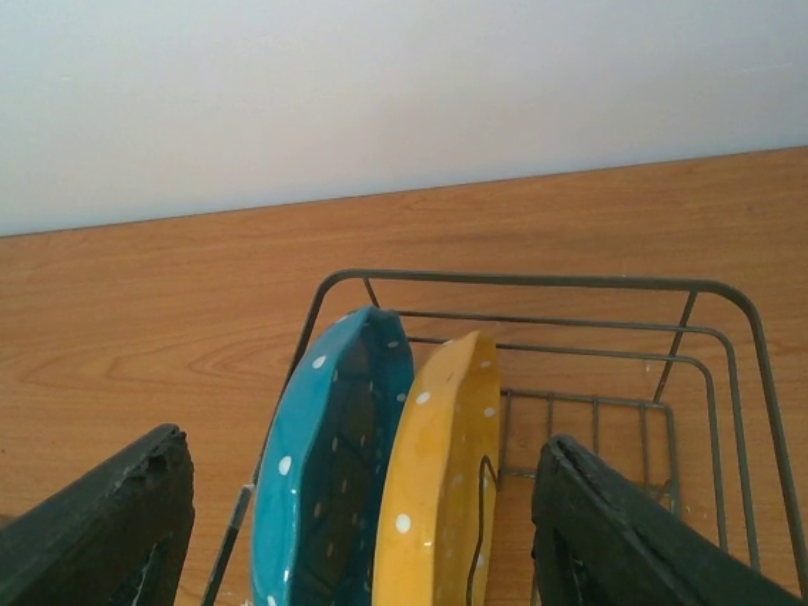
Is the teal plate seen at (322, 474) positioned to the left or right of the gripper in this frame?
Left.
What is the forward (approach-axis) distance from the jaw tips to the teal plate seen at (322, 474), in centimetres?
10.6 cm.
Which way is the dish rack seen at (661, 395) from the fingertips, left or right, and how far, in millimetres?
207 mm to the right.
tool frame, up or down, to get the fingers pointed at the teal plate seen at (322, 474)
Down.
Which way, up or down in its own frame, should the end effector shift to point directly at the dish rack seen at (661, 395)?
Down.
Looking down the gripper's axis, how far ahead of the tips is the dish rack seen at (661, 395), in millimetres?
231 mm.
